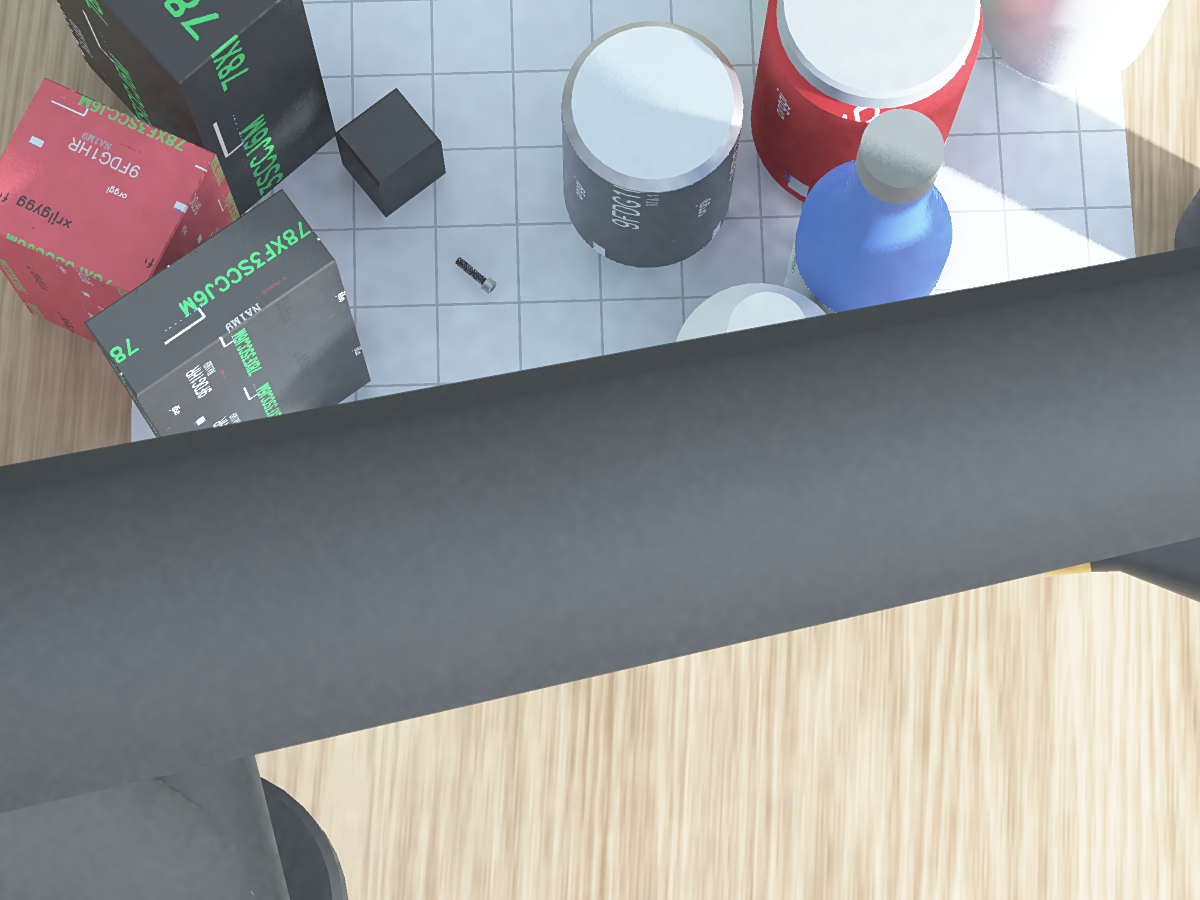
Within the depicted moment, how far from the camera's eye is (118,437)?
119.1 centimetres

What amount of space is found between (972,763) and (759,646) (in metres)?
0.102

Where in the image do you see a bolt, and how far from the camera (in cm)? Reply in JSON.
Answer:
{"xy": [477, 276], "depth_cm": 120.4}

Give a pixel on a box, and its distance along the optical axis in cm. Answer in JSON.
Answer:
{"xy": [236, 328], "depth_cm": 102.3}

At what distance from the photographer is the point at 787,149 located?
116.9 centimetres

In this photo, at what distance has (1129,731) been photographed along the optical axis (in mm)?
1163

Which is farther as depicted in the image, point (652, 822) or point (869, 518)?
point (652, 822)

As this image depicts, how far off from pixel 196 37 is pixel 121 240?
85 millimetres

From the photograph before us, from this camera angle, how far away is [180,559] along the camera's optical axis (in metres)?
0.535

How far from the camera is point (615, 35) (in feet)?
3.669

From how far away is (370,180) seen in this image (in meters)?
1.182

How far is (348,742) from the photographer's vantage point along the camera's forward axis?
1160 millimetres

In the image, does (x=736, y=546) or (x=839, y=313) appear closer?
(x=736, y=546)

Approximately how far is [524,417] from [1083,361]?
5.15 inches

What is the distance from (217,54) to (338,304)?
0.351 feet

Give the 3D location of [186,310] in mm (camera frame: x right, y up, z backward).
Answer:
(-154, 52, -1024)

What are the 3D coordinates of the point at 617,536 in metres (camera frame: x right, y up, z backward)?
(0.004, -0.018, -0.567)

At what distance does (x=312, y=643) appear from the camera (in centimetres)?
54.4

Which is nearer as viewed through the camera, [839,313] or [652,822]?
[839,313]
